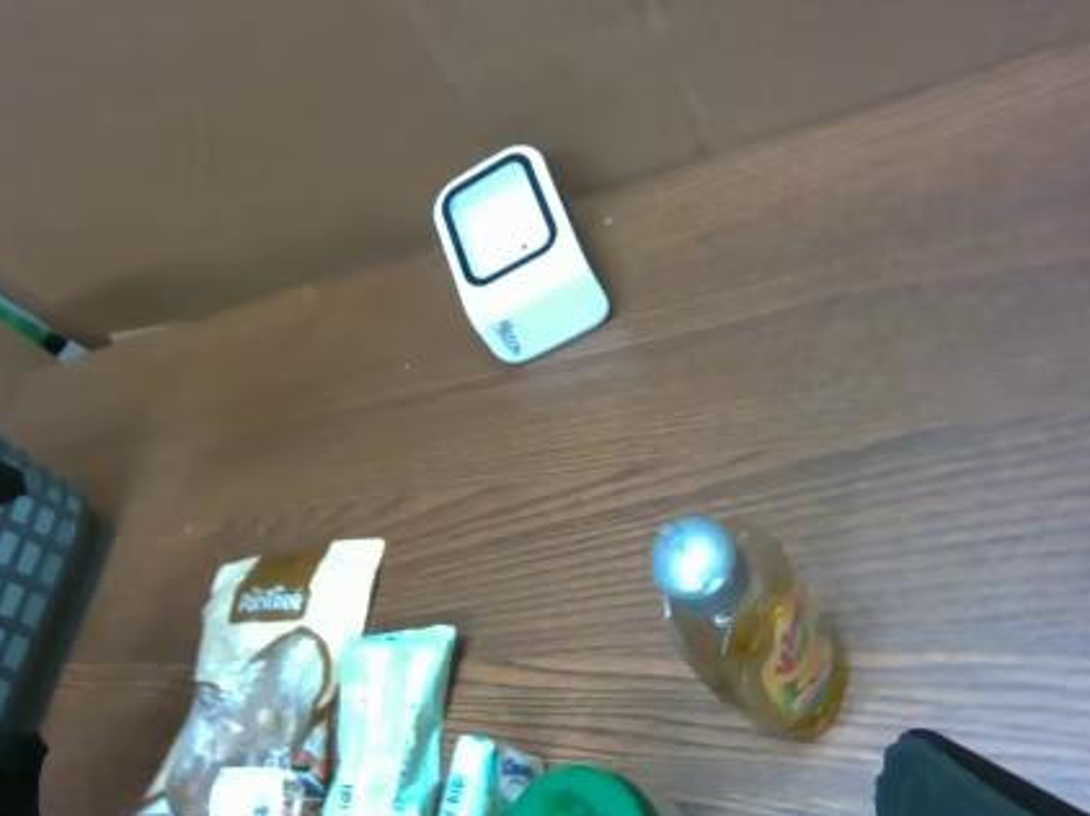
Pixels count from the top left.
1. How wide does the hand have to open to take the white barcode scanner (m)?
approximately 0.088 m
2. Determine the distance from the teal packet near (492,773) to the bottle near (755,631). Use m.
approximately 0.171 m
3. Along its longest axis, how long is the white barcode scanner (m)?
approximately 0.139 m
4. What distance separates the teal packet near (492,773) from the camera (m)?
approximately 0.413 m
